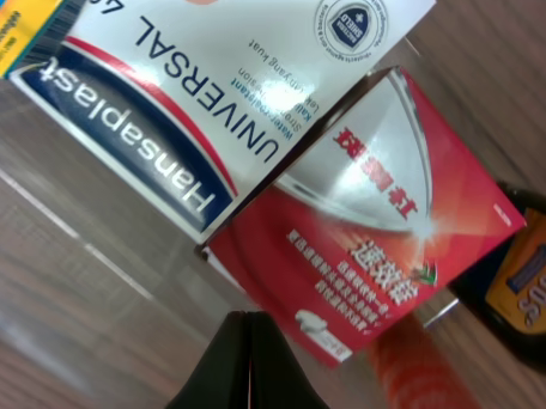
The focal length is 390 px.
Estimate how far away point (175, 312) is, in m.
0.187
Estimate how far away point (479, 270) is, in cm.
14.2
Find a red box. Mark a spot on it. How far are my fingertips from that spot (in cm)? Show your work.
Where the fingertips would meet: at (242, 334), depth ≈ 9.5 cm
Red box: at (386, 211), depth ≈ 13.0 cm
Forward = object depth − fingertip depth = 13.0 − 9.5 = 3.5 cm
Right of the fingertips ≈ 4.8 cm
Down from the fingertips ≈ -2.9 cm
Straight-line distance = √(forward² + right² + down²) = √(3.5² + 4.8² + (-2.9)²) = 6.6 cm
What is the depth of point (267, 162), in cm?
12.6
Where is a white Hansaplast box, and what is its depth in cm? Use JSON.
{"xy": [202, 66], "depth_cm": 11.5}
